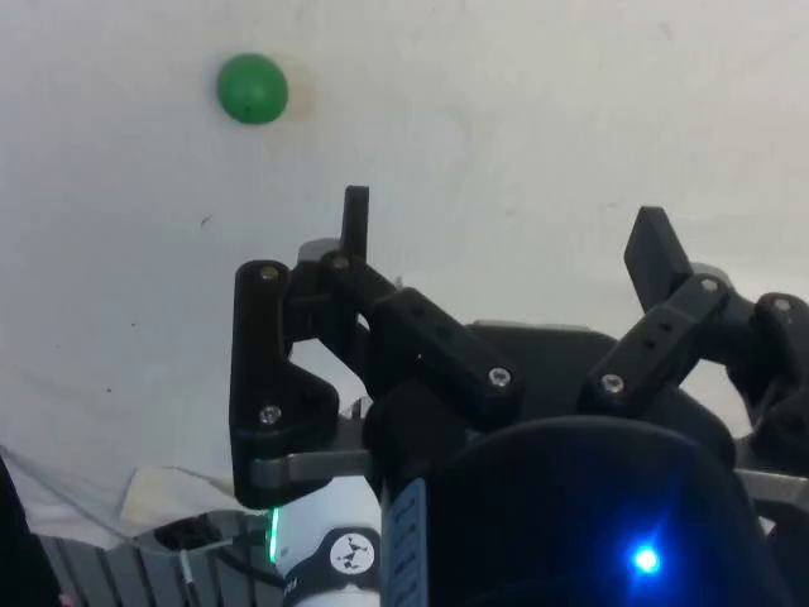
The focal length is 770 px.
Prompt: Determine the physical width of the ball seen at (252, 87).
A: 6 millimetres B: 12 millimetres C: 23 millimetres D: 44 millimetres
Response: D

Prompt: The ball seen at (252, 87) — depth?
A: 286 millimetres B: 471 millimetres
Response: B

